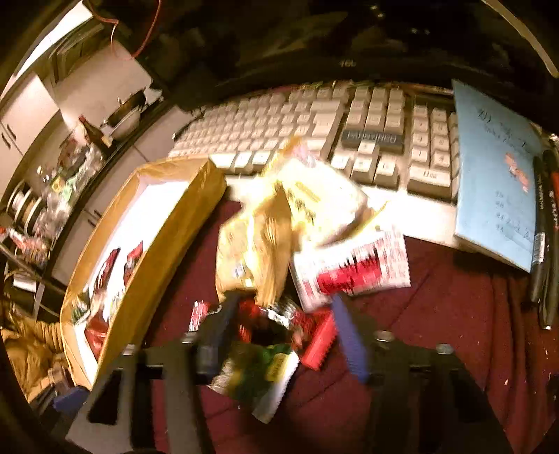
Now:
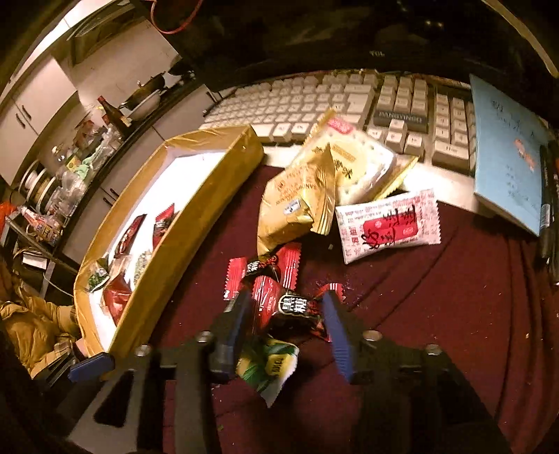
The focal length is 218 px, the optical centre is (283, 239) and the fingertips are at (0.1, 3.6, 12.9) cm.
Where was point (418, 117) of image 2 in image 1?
[392, 136]
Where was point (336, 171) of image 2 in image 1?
[296, 215]
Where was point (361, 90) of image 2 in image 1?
[329, 108]
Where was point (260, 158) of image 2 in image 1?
[222, 191]
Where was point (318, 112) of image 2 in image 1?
[281, 137]
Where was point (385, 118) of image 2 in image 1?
[354, 140]
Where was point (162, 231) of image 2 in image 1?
[131, 272]
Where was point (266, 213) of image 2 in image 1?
[219, 265]
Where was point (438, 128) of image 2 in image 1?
[416, 148]
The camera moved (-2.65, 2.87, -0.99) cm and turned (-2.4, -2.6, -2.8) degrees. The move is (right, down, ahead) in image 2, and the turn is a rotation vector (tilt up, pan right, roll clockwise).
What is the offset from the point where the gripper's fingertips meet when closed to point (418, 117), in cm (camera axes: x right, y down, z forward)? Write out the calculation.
Same point in image 1: (392, 136)
Lens distortion: too large to triangulate
Estimated depth ≈ 15.3 cm
Right of the camera ≈ 12.8 cm
Down from the camera ≈ -11.6 cm
Offset = (right, down, depth) − fingertips = (12.8, -11.6, 15.3) − (0.1, 3.6, 12.9) = (12.7, -15.2, 2.4) cm
Would the fingertips close on that exact spot? no
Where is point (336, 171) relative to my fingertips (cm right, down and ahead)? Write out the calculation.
Same point in image 1: (296, 215)
Lens distortion: too large to triangulate
Estimated depth ≈ 15.1 cm
Right of the camera ≈ 3.9 cm
Down from the camera ≈ -5.0 cm
Offset = (right, down, depth) − fingertips = (3.9, -5.0, 15.1) − (0.1, 3.6, 12.9) = (3.8, -8.6, 2.2) cm
Would the fingertips close on that exact spot? no
